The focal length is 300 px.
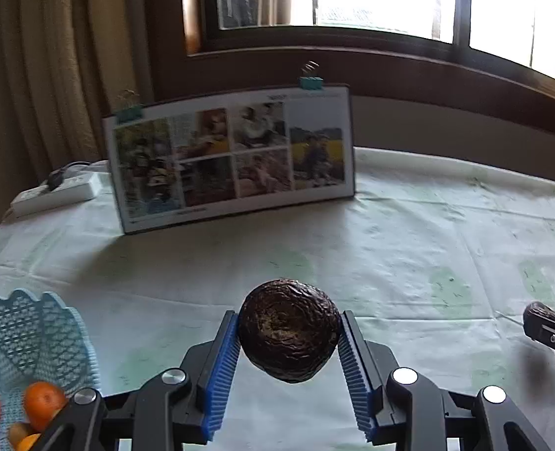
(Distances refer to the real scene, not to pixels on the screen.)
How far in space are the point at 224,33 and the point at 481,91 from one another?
699mm

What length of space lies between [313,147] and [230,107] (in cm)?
10.8

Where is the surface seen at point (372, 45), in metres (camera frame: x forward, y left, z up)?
(0.667, -0.243, 0.475)

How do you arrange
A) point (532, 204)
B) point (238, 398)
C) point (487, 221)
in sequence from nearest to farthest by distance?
point (238, 398) → point (487, 221) → point (532, 204)

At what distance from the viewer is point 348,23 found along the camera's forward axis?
0.728 m

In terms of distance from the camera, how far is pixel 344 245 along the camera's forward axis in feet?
0.995

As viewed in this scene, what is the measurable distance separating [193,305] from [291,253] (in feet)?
0.351

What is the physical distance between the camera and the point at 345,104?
34.3 cm

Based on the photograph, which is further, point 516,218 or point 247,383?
point 516,218

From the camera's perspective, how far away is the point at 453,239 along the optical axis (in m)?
0.303

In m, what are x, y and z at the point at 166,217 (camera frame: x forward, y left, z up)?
(0.339, 0.130, 0.011)

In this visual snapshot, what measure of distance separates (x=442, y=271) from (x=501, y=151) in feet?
2.047

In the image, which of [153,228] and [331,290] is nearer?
[331,290]

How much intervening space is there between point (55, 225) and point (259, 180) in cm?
31.1

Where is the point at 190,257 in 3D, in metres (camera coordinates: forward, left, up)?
(0.299, 0.089, -0.032)

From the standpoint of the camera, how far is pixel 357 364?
0.082 metres

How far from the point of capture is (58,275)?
277 mm

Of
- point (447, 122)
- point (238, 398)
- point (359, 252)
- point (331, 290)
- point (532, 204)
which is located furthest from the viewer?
point (447, 122)

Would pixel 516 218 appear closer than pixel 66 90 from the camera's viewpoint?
Yes

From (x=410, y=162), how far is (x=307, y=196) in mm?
189

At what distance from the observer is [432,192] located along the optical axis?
0.385 m

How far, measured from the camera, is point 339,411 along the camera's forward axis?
0.167 meters

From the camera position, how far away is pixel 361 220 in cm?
33.8
